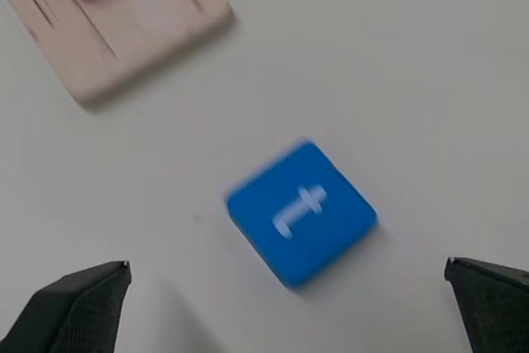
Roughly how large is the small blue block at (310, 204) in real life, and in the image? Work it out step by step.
Actual size ≈ 3.2 cm
Edge pixels: (256, 247), (344, 178)
Size in pixels = sqrt((344 - 256)^2 + (247 - 178)^2) = 112 px
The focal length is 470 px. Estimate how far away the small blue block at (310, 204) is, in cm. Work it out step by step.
Distance from the camera = focal length * actual size / size in pixels = 470 * 3.2 / 112 = 13.4 cm
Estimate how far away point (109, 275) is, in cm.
9.0
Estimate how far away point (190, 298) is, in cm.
13.1
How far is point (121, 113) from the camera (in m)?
0.161
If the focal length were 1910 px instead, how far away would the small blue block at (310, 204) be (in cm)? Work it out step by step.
Distance from the camera = focal length * actual size / size in pixels = 1910 * 3.2 / 112 = 54.6 cm
